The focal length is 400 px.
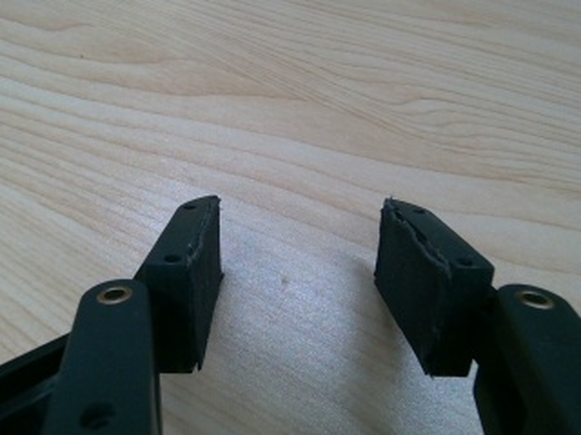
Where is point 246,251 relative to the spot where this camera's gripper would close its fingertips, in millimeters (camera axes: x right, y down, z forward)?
(-15, 1, 1)

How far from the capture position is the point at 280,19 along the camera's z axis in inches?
7.15

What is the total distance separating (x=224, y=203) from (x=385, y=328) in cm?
5.9

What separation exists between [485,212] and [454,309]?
0.223 ft

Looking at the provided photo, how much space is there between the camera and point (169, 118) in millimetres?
141

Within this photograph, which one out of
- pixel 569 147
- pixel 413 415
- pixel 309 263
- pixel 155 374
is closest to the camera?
pixel 155 374

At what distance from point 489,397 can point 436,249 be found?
0.087 ft

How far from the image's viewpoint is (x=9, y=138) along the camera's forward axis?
13.0 centimetres

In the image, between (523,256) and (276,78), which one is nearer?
(523,256)

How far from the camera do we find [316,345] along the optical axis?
10.0 cm

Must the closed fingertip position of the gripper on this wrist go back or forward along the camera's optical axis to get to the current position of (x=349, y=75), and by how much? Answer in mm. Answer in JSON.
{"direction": "forward", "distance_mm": 49}

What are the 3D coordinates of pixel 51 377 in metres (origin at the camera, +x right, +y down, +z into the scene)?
(-0.039, 0.026, 0.061)

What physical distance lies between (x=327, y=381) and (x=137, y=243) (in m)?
0.064

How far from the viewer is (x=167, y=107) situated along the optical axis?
0.473 feet

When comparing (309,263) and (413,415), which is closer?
(413,415)

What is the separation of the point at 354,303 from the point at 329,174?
0.045 m

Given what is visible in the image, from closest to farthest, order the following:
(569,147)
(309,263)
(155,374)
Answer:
(155,374) → (309,263) → (569,147)

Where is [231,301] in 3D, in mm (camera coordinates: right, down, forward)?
(-16, 23, 104)

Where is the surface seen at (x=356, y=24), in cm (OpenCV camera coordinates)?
(3.0, -8.9, 18.3)

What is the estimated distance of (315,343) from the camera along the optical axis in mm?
100

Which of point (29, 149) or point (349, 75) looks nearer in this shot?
point (29, 149)

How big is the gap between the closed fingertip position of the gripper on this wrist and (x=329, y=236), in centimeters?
1.1

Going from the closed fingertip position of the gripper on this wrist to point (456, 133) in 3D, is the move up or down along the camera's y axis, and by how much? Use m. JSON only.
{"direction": "up", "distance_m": 0.039}

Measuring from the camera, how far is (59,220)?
0.372ft

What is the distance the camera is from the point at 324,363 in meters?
0.098

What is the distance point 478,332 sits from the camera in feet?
0.237

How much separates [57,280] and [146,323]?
0.060m
